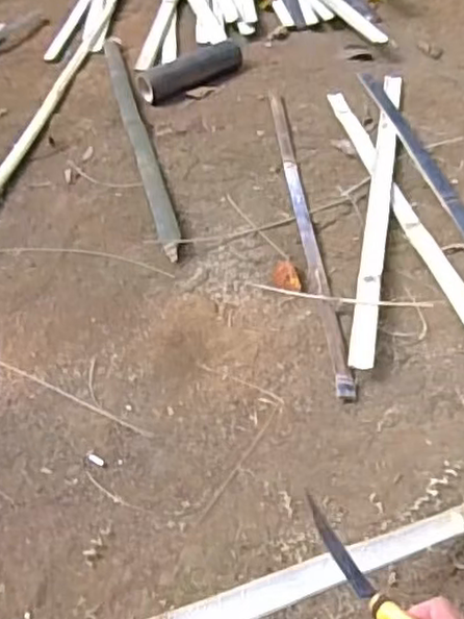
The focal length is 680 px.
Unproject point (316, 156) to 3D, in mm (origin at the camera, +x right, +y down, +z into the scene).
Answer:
(177, -309, 1427)

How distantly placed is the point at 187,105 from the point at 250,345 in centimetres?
75.9

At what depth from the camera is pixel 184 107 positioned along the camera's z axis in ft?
5.298

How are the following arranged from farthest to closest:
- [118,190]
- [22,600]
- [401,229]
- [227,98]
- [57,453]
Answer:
[227,98] > [118,190] > [401,229] > [57,453] > [22,600]

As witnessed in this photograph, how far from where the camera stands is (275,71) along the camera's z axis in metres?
1.727

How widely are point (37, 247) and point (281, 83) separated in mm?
730

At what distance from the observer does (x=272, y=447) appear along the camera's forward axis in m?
0.957

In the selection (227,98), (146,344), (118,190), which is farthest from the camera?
(227,98)

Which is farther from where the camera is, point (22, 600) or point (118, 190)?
point (118, 190)

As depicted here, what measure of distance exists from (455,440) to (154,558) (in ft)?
1.418

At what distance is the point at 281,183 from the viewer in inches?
53.73

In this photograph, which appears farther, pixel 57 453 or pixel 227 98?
pixel 227 98

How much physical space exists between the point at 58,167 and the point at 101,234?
27.4cm

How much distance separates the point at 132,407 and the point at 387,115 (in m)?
0.875

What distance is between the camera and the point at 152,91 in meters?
1.643

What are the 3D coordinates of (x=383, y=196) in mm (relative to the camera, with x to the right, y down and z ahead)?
(286, -209, 1292)

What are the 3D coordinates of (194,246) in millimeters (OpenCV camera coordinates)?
(-67, -111, 1264)

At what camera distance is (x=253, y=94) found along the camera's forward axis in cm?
164.4

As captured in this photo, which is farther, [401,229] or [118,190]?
[118,190]

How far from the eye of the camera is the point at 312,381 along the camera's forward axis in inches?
39.96

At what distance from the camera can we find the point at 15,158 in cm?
151.5

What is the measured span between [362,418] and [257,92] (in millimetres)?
961

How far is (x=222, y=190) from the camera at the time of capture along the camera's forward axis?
136.4 cm
